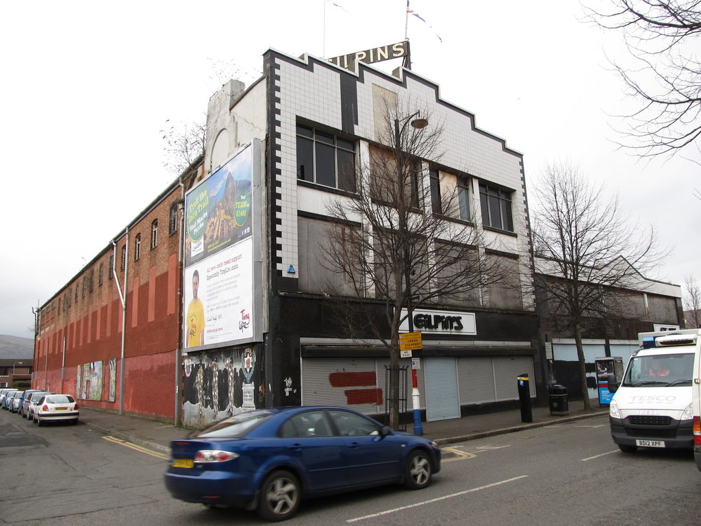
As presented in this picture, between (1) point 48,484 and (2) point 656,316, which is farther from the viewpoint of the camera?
(2) point 656,316

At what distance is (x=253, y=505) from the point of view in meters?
6.18

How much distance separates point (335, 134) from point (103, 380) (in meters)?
23.9

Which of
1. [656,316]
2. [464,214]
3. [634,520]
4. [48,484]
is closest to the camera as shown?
[634,520]

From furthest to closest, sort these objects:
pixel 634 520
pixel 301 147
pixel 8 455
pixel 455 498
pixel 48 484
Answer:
pixel 301 147
pixel 8 455
pixel 48 484
pixel 455 498
pixel 634 520

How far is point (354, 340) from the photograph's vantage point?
16656mm

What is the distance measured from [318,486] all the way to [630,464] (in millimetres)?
5645

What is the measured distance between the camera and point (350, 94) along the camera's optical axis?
18.8 meters

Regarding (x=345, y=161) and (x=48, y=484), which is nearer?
(x=48, y=484)

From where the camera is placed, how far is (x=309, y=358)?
1561 cm

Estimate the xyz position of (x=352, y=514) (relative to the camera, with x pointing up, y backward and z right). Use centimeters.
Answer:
(-311, -655, 2)

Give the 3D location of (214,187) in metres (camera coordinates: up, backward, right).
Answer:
(2.73, -19.11, -4.90)

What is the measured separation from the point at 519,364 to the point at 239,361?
12456mm

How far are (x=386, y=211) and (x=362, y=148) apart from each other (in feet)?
16.2

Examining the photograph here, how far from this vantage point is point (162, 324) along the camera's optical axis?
23250mm

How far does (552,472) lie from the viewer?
8.66 metres

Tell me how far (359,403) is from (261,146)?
862 centimetres

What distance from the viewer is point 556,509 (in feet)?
20.9

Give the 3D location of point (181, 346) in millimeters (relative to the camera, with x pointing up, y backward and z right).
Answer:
(-3263, -20781, -6621)

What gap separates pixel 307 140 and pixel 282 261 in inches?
182

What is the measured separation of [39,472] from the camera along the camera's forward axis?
11516mm

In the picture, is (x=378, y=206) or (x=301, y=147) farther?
(x=301, y=147)

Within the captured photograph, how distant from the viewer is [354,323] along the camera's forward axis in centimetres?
1650
